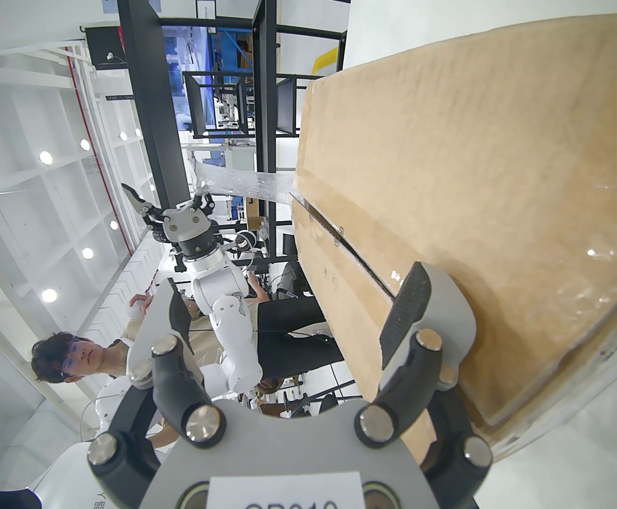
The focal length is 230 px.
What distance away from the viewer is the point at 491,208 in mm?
73

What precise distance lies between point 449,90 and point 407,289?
77mm

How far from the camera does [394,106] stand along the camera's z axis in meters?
0.114

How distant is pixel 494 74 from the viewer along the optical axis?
0.067m

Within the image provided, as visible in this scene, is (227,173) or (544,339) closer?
(544,339)

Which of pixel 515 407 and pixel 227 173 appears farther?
pixel 227 173

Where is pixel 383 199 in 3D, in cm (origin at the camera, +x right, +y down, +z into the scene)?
(4.4, -2.6, 12.9)

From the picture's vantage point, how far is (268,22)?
584 mm

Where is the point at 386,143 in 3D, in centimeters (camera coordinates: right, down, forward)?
(4.4, -5.5, 12.3)

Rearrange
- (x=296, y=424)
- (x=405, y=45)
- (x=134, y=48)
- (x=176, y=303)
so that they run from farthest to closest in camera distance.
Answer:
(x=134, y=48) > (x=405, y=45) > (x=176, y=303) > (x=296, y=424)

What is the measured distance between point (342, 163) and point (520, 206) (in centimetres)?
12.3

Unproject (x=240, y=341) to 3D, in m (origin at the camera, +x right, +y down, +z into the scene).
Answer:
(-0.133, 0.197, 0.483)

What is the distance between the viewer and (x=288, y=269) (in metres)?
1.592

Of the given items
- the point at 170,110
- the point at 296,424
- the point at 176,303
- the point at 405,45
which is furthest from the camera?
the point at 170,110

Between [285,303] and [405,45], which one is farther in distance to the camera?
[285,303]

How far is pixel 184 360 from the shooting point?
7.1 cm

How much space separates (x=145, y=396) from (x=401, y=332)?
0.273 feet

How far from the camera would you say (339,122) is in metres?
0.173

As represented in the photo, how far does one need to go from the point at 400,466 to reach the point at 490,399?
0.048 metres

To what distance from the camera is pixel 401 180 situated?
0.114 meters

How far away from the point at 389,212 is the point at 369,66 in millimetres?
89

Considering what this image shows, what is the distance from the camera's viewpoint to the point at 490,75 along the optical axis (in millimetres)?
68
